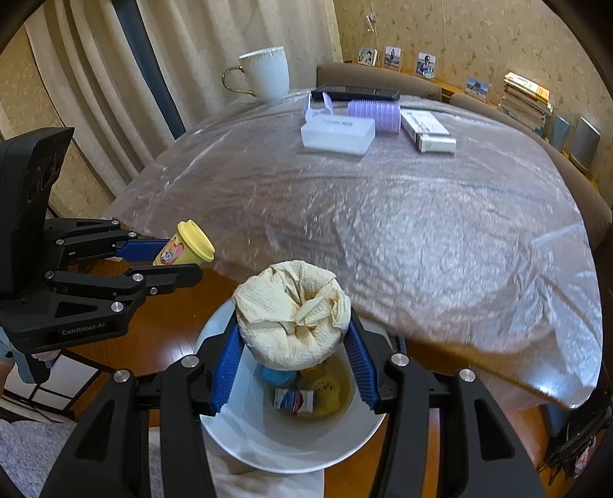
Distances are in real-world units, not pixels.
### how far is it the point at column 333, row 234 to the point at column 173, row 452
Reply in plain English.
Taking depth into account, the point at column 333, row 234 and the point at column 173, row 452 are 18.4cm apart.

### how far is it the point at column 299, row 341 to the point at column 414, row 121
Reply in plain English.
Taking depth into account, the point at column 299, row 341 and the point at column 414, row 121 are 32.8cm apart.

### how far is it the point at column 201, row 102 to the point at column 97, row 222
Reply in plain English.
Taking depth into account, the point at column 201, row 102 and the point at column 97, row 222 are 139.2cm apart.

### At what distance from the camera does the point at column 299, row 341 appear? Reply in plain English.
In camera coordinates, the point at column 299, row 341 has a depth of 10.1cm.

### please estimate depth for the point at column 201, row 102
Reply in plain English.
Measured from the camera, the point at column 201, row 102 is 116.7cm away.

